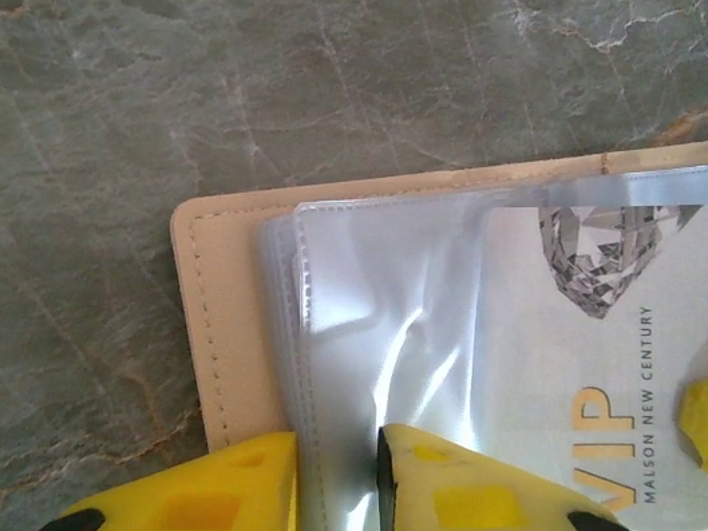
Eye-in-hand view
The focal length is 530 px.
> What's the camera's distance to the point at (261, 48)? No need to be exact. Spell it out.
ten centimetres
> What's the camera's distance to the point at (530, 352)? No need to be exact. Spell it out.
ten centimetres
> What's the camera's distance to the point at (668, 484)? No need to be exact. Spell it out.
eleven centimetres
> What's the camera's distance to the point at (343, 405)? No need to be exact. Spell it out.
nine centimetres
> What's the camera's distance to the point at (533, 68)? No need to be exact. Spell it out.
thirteen centimetres
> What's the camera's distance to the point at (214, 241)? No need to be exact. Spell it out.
nine centimetres
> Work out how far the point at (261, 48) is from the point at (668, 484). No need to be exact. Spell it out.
twelve centimetres
